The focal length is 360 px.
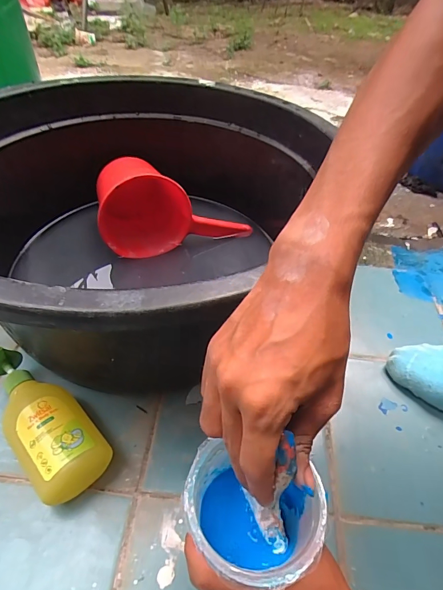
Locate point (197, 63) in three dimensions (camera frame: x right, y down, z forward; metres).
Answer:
(-0.116, -1.110, 1.727)

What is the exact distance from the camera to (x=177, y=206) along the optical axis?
593mm

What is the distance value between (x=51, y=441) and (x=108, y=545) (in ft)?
0.36

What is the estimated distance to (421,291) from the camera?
0.60 meters

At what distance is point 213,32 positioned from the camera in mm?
2061

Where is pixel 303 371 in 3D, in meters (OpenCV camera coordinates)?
(0.043, 0.040, 0.187)

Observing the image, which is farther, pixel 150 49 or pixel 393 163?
pixel 150 49

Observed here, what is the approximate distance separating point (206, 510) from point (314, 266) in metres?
0.20

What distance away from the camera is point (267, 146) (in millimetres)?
587

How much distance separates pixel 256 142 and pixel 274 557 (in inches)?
22.12

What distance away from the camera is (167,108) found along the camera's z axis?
62.9cm

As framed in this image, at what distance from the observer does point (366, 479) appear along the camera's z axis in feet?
1.29

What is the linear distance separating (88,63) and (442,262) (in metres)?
1.67

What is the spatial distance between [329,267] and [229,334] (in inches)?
2.78

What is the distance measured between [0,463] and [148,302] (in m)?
0.28

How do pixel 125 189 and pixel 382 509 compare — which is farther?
pixel 125 189

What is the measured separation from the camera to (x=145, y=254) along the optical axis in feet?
1.96

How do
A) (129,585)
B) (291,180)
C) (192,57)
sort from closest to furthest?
(129,585) < (291,180) < (192,57)

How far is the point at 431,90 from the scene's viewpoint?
21.6 cm

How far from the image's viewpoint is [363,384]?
47.0cm

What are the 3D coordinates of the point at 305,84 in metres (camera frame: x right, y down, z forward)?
(0.362, -0.912, 1.561)

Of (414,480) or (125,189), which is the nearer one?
(414,480)

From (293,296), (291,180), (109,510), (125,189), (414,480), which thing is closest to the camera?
(293,296)
